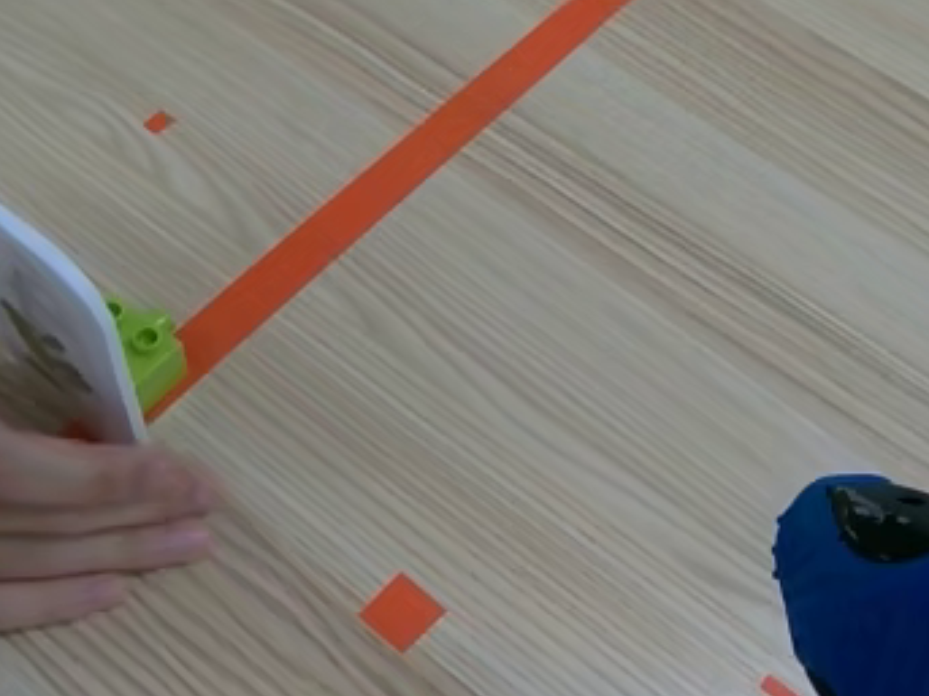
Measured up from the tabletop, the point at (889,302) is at 0.0 centimetres.
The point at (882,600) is 22.8 centimetres above the tabletop.
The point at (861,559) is 22.7 centimetres above the tabletop.
